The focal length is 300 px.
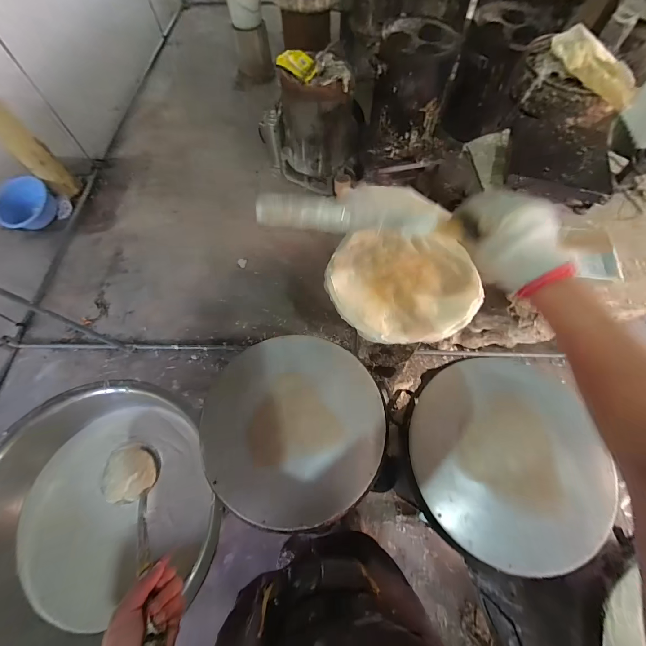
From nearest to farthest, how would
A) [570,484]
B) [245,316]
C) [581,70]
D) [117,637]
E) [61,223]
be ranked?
[117,637]
[570,484]
[581,70]
[245,316]
[61,223]

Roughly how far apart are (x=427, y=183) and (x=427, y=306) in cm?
171.8

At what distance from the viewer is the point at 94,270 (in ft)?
6.047

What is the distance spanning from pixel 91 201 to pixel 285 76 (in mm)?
1662

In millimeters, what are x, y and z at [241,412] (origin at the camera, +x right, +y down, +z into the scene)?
(-185, 203, 696)

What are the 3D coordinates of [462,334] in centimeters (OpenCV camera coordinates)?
(74.3, 6.1, 163.1)

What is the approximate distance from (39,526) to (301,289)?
1.374 metres

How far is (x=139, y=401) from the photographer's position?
0.887m

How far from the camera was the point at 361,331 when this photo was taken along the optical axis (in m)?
0.738

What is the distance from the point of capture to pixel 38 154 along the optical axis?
1.908 m

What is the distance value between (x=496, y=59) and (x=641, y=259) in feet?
4.046

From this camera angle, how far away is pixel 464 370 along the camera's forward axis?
0.688 meters

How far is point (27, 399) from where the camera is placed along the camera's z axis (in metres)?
1.489

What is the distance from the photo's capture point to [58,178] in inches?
79.48

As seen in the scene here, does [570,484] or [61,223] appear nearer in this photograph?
[570,484]

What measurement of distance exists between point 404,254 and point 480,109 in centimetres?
147.7

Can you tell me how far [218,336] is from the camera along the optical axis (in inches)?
64.09

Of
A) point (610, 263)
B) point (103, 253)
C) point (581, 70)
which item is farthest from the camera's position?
point (103, 253)

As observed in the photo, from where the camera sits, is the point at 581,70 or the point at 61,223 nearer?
the point at 581,70

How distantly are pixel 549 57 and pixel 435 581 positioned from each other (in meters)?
2.068

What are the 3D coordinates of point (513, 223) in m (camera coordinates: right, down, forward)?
(0.202, -0.106, 0.322)

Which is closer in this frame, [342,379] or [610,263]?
[342,379]

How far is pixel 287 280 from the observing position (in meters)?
1.816
